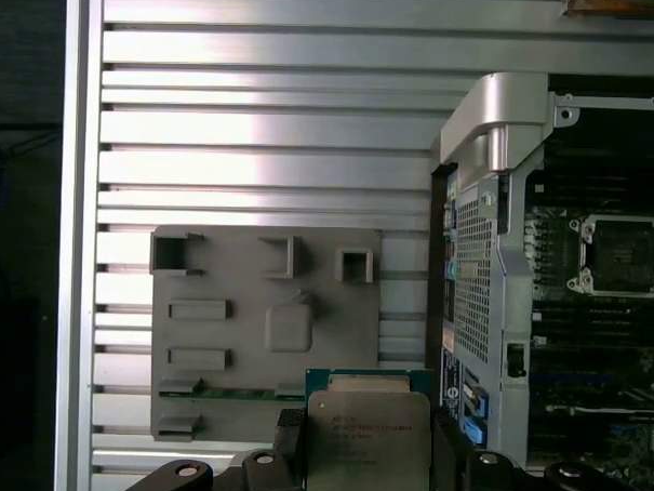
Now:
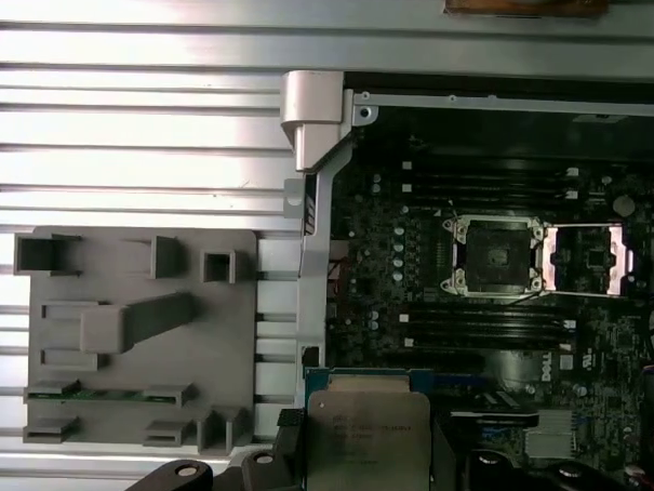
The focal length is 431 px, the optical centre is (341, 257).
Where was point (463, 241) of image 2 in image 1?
[589, 241]
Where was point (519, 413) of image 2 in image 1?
out of view
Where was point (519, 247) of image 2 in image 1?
[645, 246]
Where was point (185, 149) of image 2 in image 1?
[307, 149]
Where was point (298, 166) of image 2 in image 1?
[495, 166]
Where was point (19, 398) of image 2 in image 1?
[146, 397]
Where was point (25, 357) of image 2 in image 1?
[148, 356]
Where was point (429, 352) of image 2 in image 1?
[556, 349]
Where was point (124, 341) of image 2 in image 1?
[309, 339]
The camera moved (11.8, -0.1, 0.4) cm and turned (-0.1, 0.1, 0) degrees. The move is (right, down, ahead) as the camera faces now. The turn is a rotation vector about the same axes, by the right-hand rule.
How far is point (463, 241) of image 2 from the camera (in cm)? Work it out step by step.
Same point in image 1: (589, 241)
Lens distortion: small
Without the rotation = (589, 241) rotated by (0.1, -0.1, 0) degrees = (588, 240)
Parallax in x = 588 - 463 = 125 px
Pixels from centre = 588 - 341 = 247 px
Depth = (focal length * move right - pixels from centre * move ahead) / parallax = (431 * 11.8 - 247 * 0.4) / 125 = (5085.8 - 98.8) / 125 = 4987 / 125 = 39.9 cm
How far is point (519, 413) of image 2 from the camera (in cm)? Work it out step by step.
Same point in image 1: out of view, so can't triangulate
Depth by eye ~ 32.5 cm
